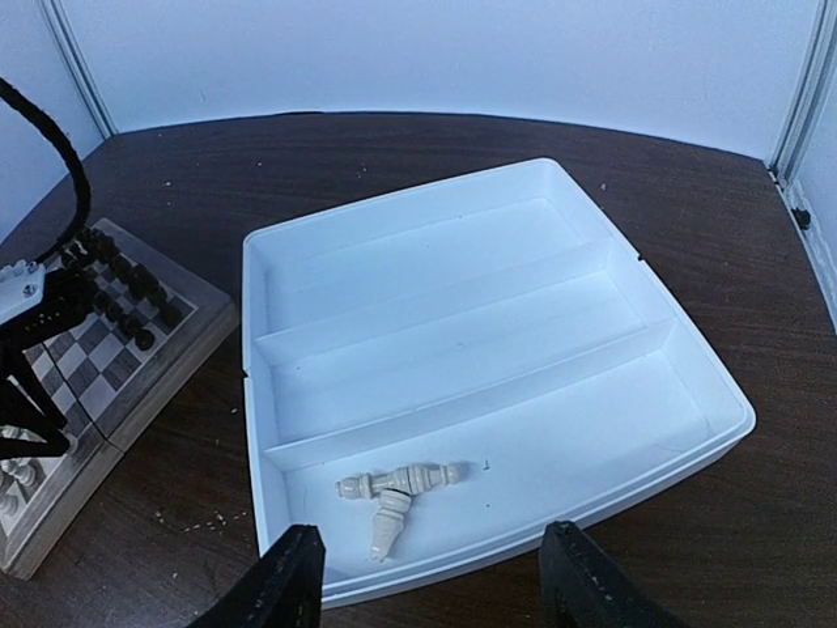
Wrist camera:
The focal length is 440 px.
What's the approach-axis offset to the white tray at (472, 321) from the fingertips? 21.5 centimetres
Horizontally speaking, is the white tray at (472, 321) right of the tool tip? yes
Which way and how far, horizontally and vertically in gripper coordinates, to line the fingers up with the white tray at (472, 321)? right by 3.1 centimetres, then down by 4.3 centimetres
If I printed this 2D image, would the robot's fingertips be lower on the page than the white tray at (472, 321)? yes
